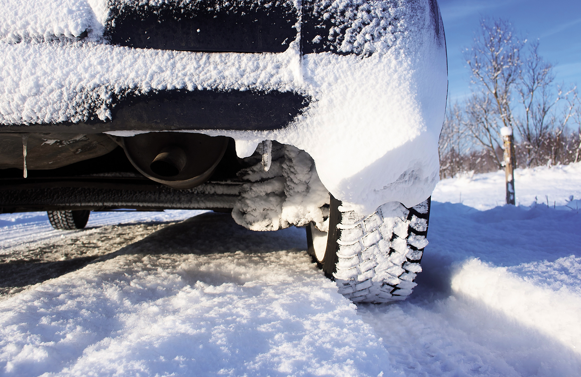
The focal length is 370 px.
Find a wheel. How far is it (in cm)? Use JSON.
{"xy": [372, 249], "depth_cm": 92.8}
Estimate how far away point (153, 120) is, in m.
0.726
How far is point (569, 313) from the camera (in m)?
0.850
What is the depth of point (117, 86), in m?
0.704
